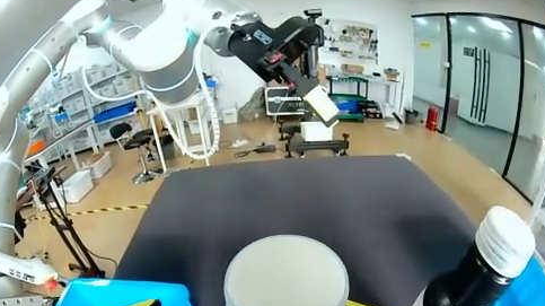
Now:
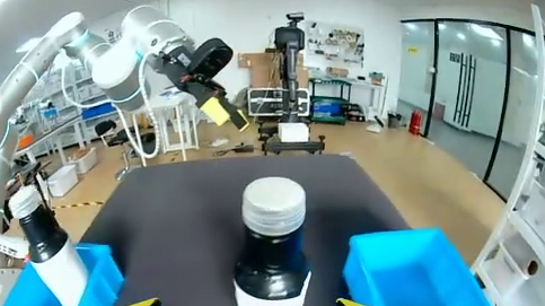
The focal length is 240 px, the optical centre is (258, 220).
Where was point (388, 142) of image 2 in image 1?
[407, 139]
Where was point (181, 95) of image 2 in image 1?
[200, 94]
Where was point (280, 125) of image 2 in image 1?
[302, 124]
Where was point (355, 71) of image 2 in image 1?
[371, 68]
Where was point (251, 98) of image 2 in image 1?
[268, 98]
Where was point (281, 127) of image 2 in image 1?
[304, 126]
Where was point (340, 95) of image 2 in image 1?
[357, 92]
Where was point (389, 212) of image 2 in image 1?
[461, 220]
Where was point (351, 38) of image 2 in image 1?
[364, 35]
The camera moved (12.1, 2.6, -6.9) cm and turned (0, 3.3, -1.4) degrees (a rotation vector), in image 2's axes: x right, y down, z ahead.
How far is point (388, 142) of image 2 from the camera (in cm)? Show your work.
Match in image 1: (407, 139)
Lens distortion: too large to triangulate
Depth ≈ 296.5 cm
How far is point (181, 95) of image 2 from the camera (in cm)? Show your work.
Match in image 1: (200, 94)
Lens distortion: too large to triangulate
Depth ≈ 219.3 cm
